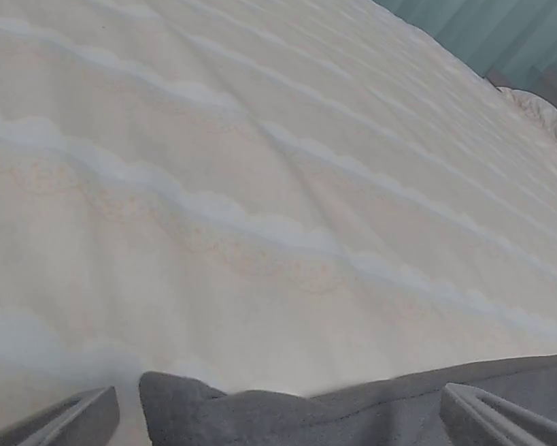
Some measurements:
the depth at the spot at pixel 340,202? Tell me briefly. Roughly 195 mm.
Determine whether the spot at pixel 269,338 is located at a distance greater than 200 mm from the camera. True or false? false
Of the spot at pixel 398,237 and the spot at pixel 396,434, is the latter farther from the camera? True or false? false
If I'm looking through this camera, how far away is the spot at pixel 223,340? Tell me briefly. The camera is 114 mm from the spot at pixel 223,340.
Estimate depth: the spot at pixel 271,236. Tell me briefly. It's about 154 mm away.
